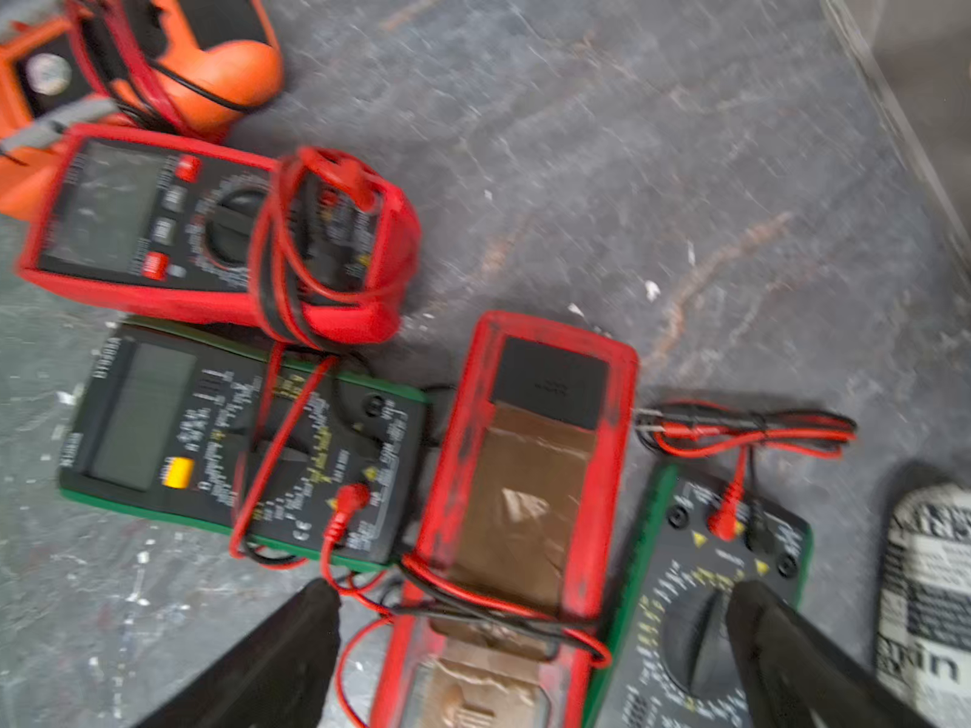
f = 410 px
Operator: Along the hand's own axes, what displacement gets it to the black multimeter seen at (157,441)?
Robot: 7.2 inches to the left, 1.1 inches down, 3.6 inches forward
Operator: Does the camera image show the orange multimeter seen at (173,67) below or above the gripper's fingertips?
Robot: above
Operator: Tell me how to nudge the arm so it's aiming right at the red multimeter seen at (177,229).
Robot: 6.7 inches to the left, 2.2 inches up
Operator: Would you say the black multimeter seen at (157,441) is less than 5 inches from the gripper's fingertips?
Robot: no
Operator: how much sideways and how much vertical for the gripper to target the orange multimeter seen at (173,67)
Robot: 7.5 inches to the left, 4.8 inches up
